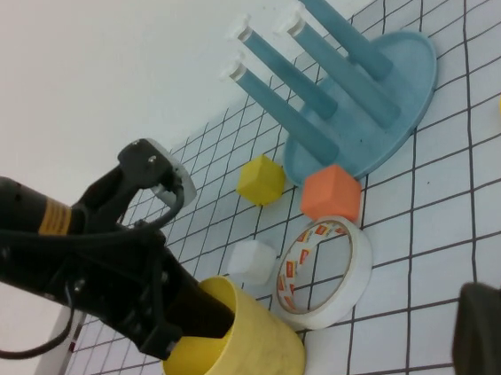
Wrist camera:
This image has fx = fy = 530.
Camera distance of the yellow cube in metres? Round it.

0.47 metres.

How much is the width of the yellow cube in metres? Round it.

0.05 metres.

